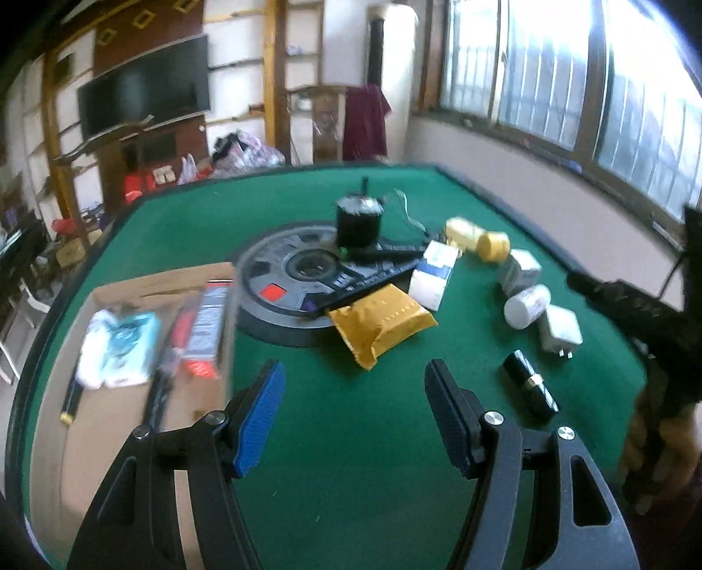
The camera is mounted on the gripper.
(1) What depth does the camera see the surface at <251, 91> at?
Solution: Around 144.2 cm
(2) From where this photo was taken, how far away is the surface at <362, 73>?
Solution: Around 146.6 cm
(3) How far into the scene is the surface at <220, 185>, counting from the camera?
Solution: Around 51.3 cm
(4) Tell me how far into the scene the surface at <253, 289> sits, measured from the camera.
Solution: Around 26.8 cm
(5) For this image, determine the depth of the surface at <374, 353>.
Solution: Around 20.1 cm
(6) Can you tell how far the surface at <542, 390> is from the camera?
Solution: Around 17.5 cm
